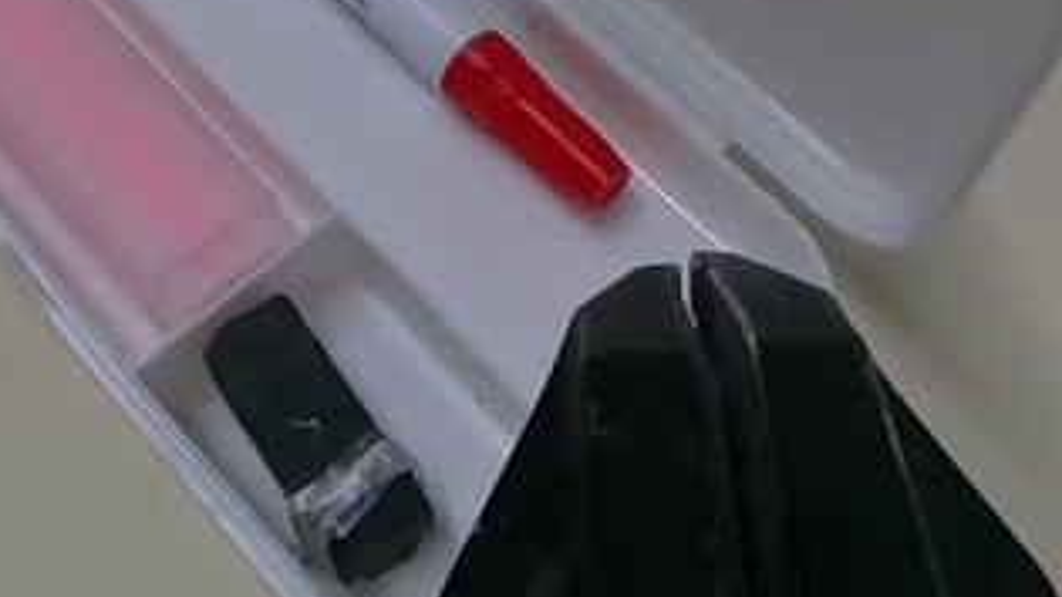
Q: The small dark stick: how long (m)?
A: Best guess, 0.040 m.
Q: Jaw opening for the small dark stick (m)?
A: Probably around 0.015 m.
